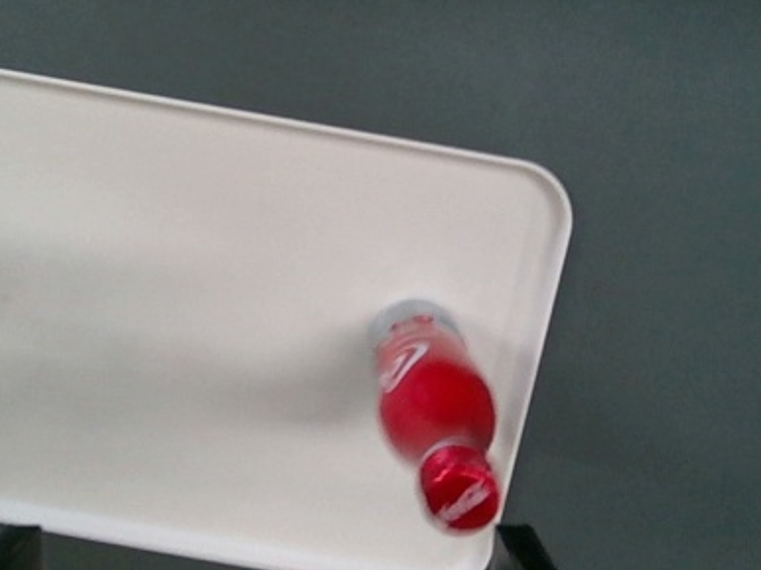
> How much further along its pointing direction must the tool tip go to reach the level of the bottle at (x=434, y=405) (inches)? A rough figure will do.
6 in
> Looking at the image, does the bottle at (x=434, y=405) sit to the right of the end effector?
yes
> The tray at (x=123, y=316), relative to the gripper: left side or right side?
left
> Find the depth of the tray at (x=123, y=316). In inches, please. A rough figure will do.
17 in
